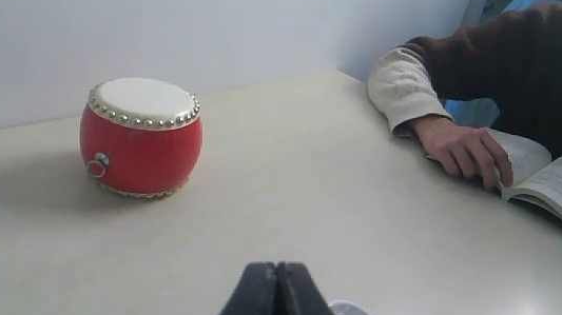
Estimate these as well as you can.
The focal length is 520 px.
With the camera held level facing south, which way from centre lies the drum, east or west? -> east
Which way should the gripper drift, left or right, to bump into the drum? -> left
